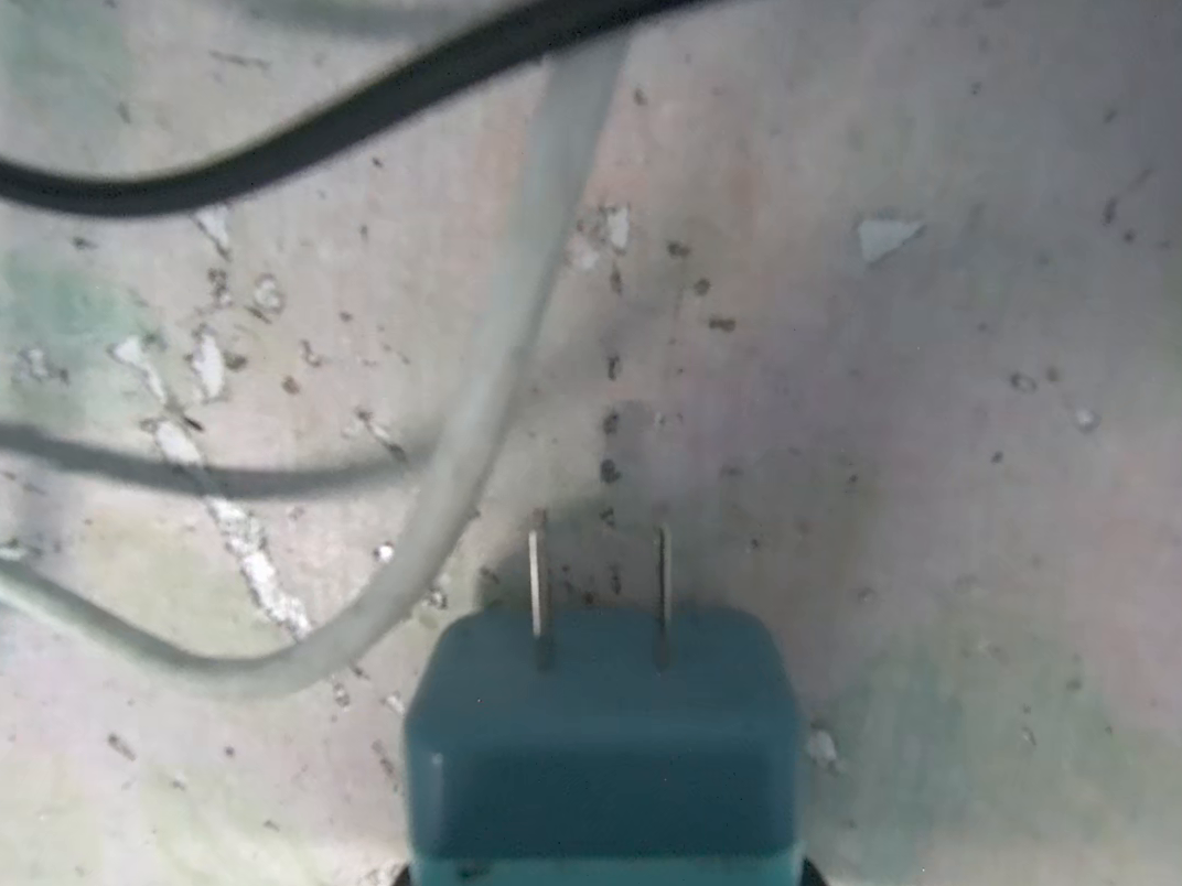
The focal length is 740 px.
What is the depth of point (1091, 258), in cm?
8.1
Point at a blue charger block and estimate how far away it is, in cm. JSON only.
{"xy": [599, 748], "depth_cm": 7.2}
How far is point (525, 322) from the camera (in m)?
0.088
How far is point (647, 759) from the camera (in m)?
0.072
